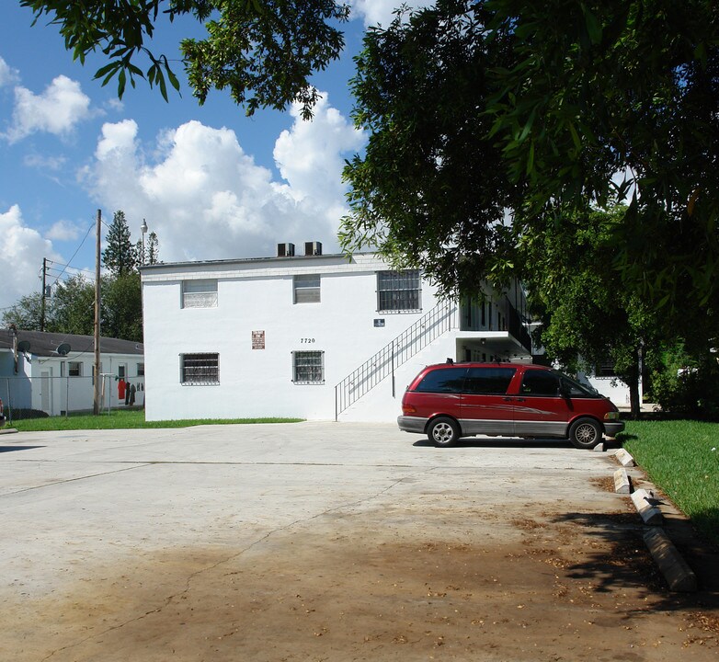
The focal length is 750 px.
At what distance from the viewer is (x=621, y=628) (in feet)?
16.5

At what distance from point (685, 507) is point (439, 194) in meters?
4.81

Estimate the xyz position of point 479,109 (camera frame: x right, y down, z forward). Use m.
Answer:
(1.20, -2.20, 7.48)

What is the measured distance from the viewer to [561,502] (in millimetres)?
9812

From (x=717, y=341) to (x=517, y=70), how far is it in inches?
131

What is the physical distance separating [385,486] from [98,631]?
6468 mm

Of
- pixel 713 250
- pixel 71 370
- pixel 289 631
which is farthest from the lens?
pixel 71 370

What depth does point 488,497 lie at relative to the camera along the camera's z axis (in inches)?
400

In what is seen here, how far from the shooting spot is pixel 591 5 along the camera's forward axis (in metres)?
3.97

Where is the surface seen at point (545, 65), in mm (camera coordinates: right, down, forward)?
(971, -1383, 3914)

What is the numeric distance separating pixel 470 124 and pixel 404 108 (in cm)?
70

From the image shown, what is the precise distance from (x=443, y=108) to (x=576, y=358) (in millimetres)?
20885

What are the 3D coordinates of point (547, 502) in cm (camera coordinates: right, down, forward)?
(245, 224, 980)

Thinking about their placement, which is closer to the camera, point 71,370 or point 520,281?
point 520,281

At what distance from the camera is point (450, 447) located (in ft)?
57.1

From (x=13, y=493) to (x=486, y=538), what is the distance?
7282 millimetres

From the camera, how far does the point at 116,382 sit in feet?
146

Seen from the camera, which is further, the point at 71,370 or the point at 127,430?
the point at 71,370

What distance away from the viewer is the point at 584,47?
141 inches

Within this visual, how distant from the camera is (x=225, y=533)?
804cm

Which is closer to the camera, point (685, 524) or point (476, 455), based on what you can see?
point (685, 524)

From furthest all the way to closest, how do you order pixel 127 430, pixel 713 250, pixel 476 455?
pixel 127 430, pixel 476 455, pixel 713 250

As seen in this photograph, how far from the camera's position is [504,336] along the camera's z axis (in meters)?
26.5
